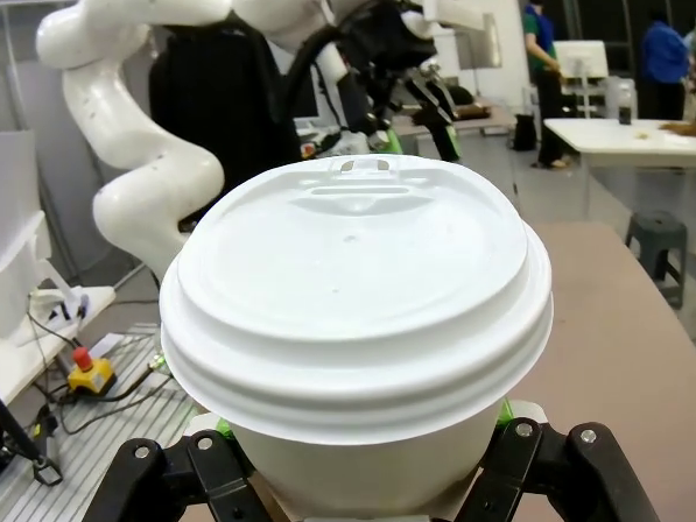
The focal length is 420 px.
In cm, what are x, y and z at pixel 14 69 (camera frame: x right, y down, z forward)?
(-253.6, -147.0, 226.2)

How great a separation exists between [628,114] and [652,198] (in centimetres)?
197.3

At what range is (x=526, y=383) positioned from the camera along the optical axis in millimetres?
425

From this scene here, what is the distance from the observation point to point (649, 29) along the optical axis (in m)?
2.91

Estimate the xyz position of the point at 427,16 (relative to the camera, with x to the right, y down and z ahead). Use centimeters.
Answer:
(7.4, -22.5, 34.3)

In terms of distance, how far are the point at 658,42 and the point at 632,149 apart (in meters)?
3.14

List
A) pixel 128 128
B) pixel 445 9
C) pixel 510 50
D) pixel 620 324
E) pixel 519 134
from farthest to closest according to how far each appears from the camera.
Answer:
pixel 510 50, pixel 519 134, pixel 128 128, pixel 620 324, pixel 445 9

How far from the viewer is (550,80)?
12.145 ft

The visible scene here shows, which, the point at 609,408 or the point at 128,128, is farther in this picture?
the point at 128,128

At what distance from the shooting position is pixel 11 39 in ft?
7.09

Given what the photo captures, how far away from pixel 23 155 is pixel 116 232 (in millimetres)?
569

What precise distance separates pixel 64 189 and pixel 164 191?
3147 mm

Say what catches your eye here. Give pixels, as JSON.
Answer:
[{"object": "dome lid", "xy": [356, 307]}]

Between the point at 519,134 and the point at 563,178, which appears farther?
the point at 519,134

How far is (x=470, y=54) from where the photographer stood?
210.61 inches

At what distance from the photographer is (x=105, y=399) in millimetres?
689

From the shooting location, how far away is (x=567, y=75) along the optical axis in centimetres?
391.6

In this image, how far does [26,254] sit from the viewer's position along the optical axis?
2.358 feet
